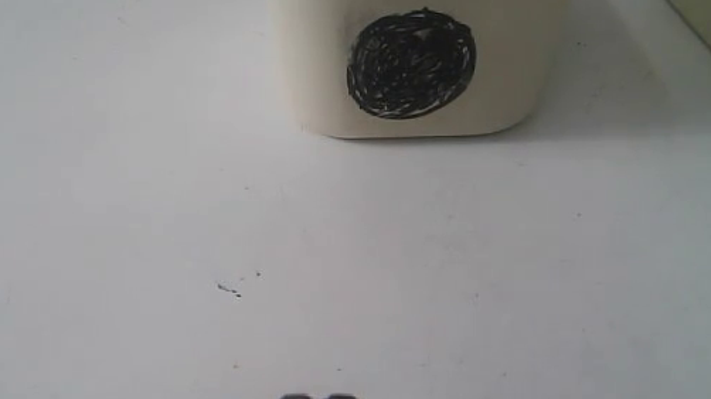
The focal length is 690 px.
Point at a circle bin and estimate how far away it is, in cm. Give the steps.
Pixel: (400, 43)
Opposite edges: (276, 44), (555, 44)
Size in the image = 555 - 276 = 279 px
Real size: about 14.4 cm
Depth = focal length * real size / size in the image = 690 * 14.4 / 279 = 35.6 cm
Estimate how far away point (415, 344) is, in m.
0.291
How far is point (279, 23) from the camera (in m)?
0.359
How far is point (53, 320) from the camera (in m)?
0.309
